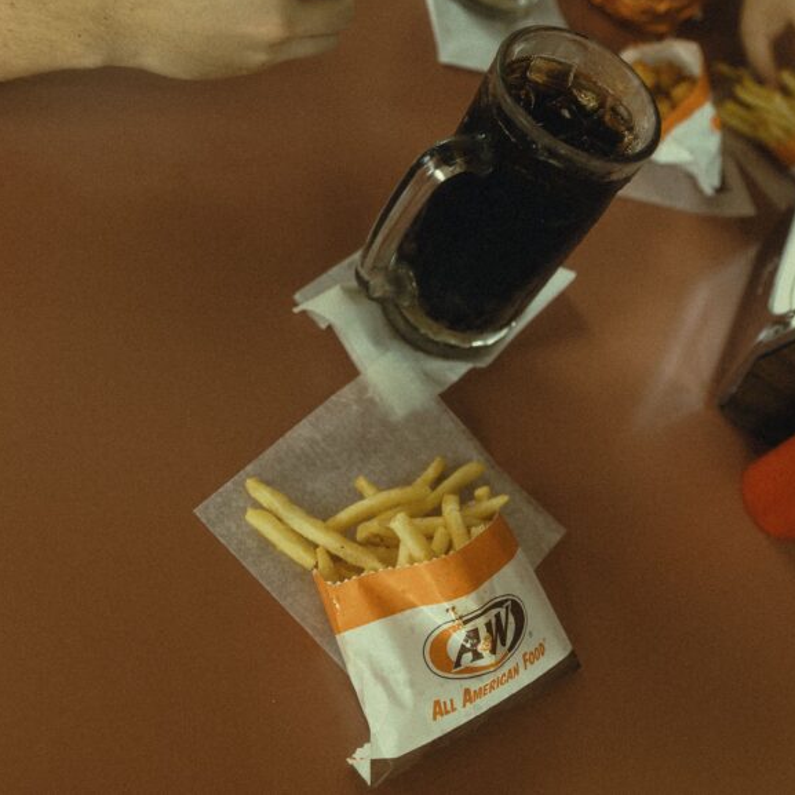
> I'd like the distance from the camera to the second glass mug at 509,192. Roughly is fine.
18 inches
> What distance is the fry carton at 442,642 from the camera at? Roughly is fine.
17 inches
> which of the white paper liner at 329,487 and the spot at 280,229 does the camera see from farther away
the spot at 280,229
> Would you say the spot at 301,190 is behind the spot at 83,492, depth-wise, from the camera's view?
yes
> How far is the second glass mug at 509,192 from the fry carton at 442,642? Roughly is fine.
8 inches
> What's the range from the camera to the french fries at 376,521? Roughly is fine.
18 inches
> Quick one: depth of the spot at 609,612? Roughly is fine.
20 inches
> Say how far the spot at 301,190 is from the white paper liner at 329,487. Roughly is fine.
7 inches
